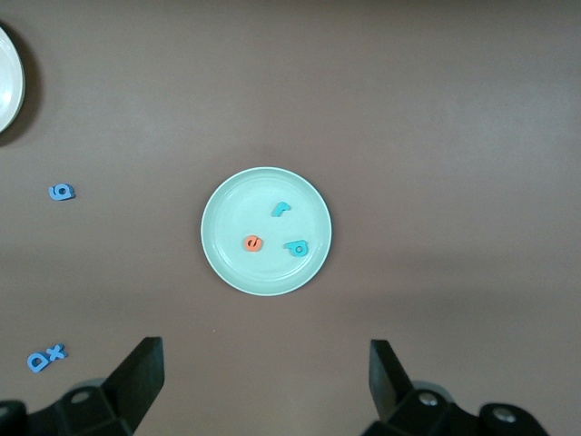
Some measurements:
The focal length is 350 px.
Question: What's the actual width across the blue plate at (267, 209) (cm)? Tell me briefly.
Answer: The blue plate at (267, 209) measures 19.8 cm across.

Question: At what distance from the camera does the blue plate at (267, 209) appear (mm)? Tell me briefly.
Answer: Relative to the camera, the blue plate at (267, 209) sits at a depth of 552 mm.

